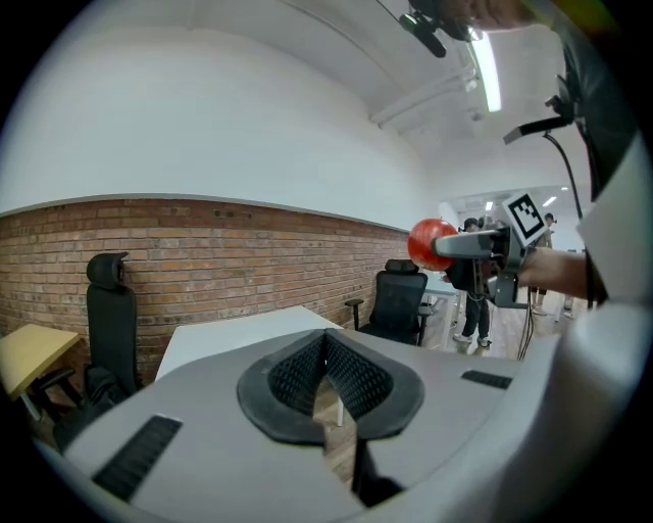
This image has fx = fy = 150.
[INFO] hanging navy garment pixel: Can't see any hanging navy garment.
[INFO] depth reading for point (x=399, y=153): 1.82 metres.
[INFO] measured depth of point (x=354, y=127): 1.23 metres.
